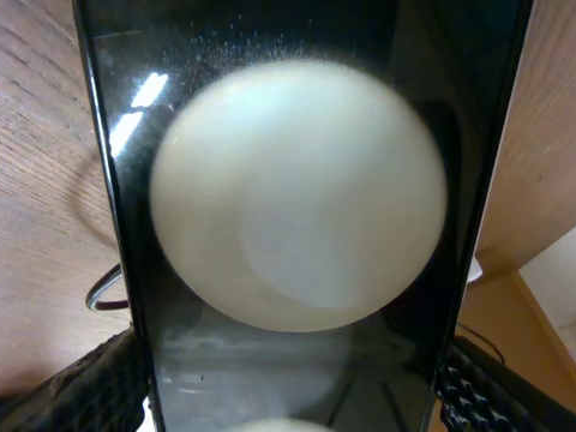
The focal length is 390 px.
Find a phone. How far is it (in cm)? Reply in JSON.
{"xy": [343, 378], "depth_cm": 9.5}
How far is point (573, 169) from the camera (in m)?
0.332
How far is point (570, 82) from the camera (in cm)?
20.0
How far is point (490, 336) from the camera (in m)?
0.849
